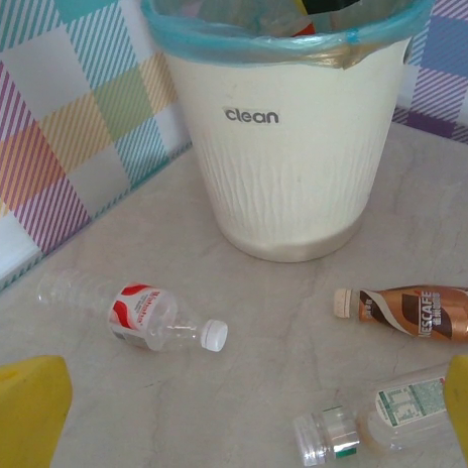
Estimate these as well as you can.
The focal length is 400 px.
Euclidean distance, fingertips → the red-labelled bottle located at x=143, y=316? Answer: about 0.348 meters
hmm, the green-labelled bottle located at x=380, y=424... left of my hand or right? Answer: right
Looking down the gripper's axis, how far ahead of the tips is the green-labelled bottle located at x=380, y=424? Answer: about 0.161 meters
What vertical correction in the tool frame aligns the tool tip with the green-labelled bottle located at x=380, y=424? Answer: 0.227 meters down
